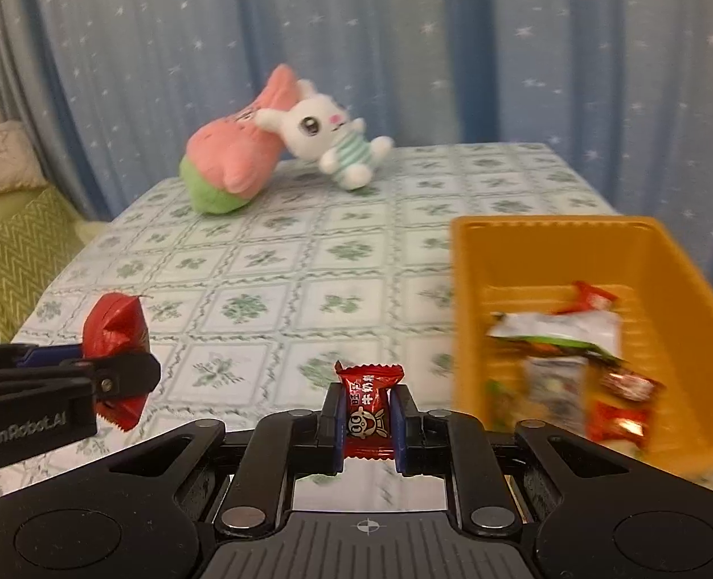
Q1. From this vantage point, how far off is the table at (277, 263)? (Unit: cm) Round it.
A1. 48

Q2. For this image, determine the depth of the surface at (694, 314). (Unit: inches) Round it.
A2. 10

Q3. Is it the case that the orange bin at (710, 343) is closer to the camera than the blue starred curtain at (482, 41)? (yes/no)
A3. yes

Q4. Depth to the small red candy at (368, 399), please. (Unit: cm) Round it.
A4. 13

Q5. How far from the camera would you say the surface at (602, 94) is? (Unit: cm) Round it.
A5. 68

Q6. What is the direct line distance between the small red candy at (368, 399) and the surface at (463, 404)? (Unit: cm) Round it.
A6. 10

